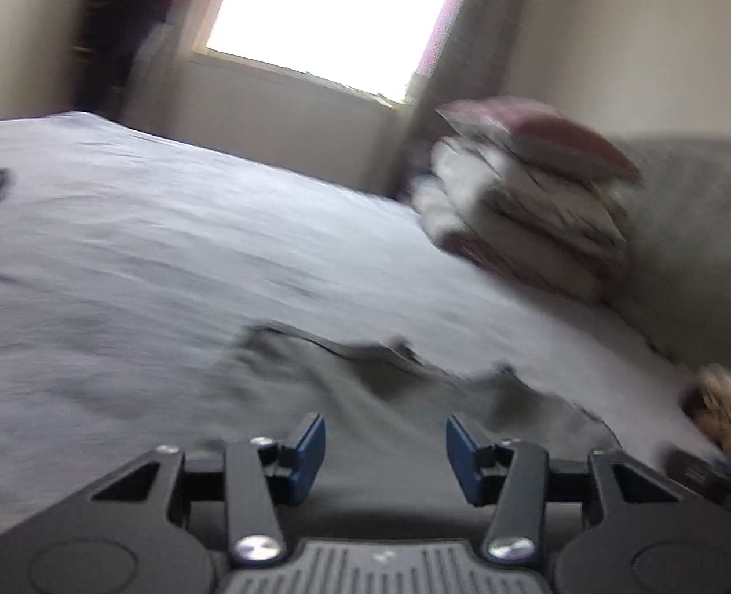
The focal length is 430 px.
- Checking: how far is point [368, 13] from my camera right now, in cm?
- 238.5 centimetres
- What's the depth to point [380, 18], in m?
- 2.412 metres
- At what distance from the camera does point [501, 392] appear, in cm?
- 36.6 centimetres
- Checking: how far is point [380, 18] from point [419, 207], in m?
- 1.803 metres
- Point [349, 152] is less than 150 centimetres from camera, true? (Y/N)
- N
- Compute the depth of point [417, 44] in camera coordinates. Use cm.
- 250.7 centimetres
